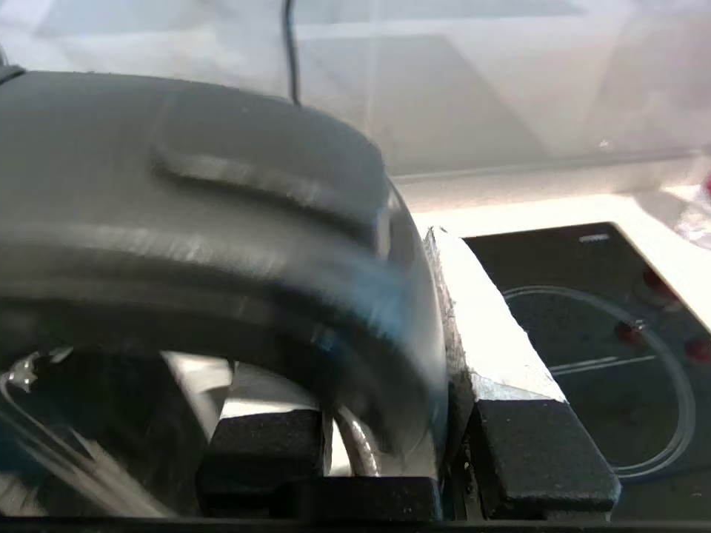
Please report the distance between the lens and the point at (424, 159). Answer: Approximately 0.545 m
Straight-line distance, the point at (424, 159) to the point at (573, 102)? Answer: Approximately 0.180 m
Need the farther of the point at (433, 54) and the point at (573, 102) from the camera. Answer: The point at (573, 102)
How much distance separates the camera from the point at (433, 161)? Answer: Approximately 0.550 m
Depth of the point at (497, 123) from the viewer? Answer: Approximately 0.541 m
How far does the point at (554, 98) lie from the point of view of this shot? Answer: Approximately 0.541 m
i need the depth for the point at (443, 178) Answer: Approximately 0.556 m
